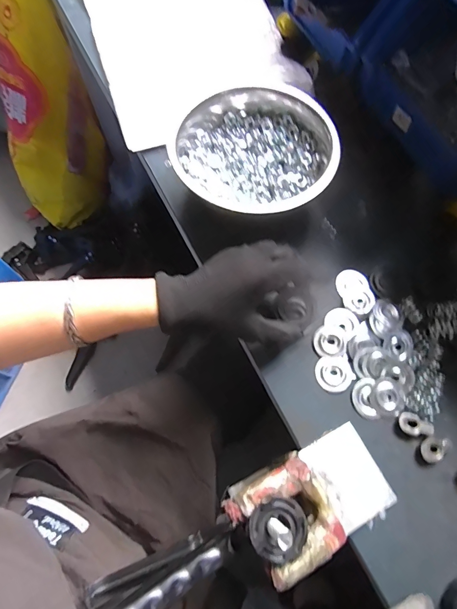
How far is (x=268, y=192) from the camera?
40.7 cm

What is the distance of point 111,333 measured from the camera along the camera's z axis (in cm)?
33.9

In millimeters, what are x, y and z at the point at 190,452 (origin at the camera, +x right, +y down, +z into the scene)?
(-46, 176, 427)

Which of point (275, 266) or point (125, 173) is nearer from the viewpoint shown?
point (275, 266)

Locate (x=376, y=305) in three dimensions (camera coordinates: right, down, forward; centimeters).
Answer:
(16.5, 0.1, 39.9)

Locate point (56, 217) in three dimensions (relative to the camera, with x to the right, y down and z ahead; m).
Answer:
(-0.479, -0.242, 0.995)

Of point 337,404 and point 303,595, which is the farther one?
point 303,595

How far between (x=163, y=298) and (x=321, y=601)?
27.05 inches

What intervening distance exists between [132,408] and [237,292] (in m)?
0.236

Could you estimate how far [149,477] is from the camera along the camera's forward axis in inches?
16.84

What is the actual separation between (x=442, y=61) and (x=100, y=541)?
668mm

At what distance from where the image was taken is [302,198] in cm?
36.7

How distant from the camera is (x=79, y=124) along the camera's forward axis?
34.76 inches

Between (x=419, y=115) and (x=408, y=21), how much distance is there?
0.330ft

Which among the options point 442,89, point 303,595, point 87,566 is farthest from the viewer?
point 303,595

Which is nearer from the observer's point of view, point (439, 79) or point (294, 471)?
point (294, 471)

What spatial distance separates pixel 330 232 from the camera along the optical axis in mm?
427

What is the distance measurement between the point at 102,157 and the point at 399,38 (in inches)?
29.52

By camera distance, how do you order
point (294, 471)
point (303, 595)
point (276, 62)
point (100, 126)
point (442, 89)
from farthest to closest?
point (100, 126)
point (303, 595)
point (276, 62)
point (442, 89)
point (294, 471)

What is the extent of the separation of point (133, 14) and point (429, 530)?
921mm

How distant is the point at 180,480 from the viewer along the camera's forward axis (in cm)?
42.1

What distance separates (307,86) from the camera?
48.2cm

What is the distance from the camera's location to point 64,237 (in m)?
1.008
